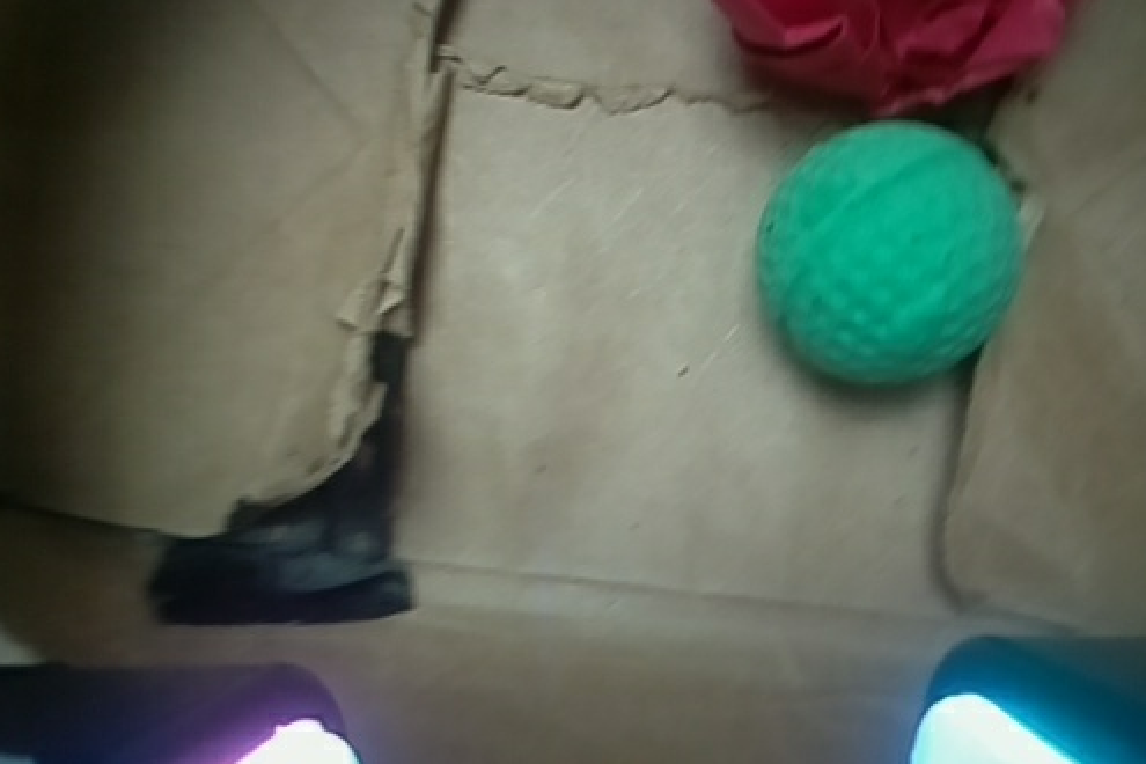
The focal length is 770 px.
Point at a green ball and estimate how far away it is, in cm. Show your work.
Position in the image: (887, 239)
Endpoints: (758, 253), (1022, 253)
Size in pixels = 1022 - 758 = 264 px
Real size ≈ 3.7 cm
Distance = focal length · real size / size in pixels = 770 · 3.7 / 264 = 10.8 cm
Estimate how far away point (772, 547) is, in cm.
13.7
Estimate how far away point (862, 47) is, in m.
0.11
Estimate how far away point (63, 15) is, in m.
0.14
